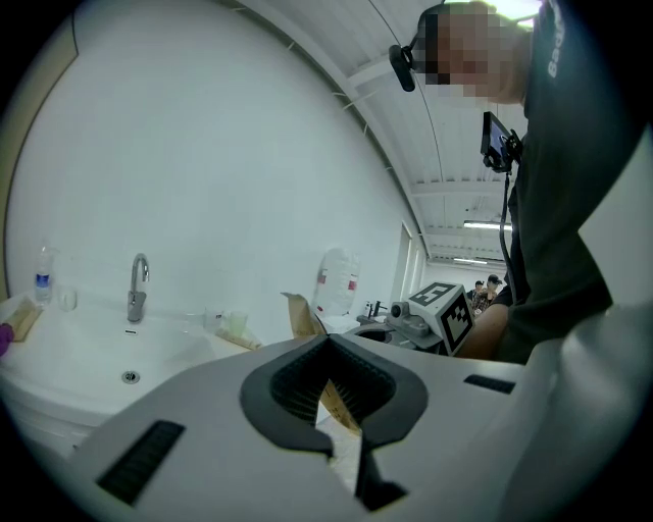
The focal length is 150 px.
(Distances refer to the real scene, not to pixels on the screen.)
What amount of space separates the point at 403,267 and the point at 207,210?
11.237 feet

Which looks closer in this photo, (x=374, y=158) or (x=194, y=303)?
(x=194, y=303)

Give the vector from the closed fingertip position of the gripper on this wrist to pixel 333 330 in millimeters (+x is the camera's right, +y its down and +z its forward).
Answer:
(33, 401, 862)

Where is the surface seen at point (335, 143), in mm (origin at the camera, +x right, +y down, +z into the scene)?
(70, -1007, 1105)

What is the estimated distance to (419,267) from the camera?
14.464 ft

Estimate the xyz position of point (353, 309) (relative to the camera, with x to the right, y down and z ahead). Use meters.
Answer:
(0.280, 0.493, 1.565)

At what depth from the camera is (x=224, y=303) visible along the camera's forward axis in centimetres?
66.6

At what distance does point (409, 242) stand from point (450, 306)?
3.499m

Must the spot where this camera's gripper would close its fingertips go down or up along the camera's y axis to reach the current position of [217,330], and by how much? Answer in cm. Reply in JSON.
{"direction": "down", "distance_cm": 24.7}

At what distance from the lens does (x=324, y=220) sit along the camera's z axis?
1.114 meters

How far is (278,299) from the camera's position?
0.893 m

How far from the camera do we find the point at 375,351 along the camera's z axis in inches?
2.66

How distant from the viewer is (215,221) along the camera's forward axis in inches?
23.66

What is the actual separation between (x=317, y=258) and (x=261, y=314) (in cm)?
53.5

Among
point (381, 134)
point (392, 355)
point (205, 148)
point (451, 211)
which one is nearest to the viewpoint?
point (392, 355)

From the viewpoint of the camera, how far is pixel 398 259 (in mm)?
2746

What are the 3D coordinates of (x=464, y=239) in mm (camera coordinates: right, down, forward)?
(3384, -580, 3020)

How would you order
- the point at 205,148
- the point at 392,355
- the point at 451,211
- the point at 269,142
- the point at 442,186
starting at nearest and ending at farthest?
the point at 392,355, the point at 205,148, the point at 269,142, the point at 442,186, the point at 451,211

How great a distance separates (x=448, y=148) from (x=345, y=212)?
1.623 m

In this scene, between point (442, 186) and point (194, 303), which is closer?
point (194, 303)

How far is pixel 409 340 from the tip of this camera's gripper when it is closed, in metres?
0.105

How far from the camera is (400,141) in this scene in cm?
155.7

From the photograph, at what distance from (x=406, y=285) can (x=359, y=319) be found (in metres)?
2.494

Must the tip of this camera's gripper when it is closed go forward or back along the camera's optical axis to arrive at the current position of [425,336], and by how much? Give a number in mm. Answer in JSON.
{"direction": "forward", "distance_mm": 39}

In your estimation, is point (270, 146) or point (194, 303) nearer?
point (194, 303)

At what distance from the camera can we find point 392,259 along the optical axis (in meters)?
2.219

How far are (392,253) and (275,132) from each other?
2042 millimetres
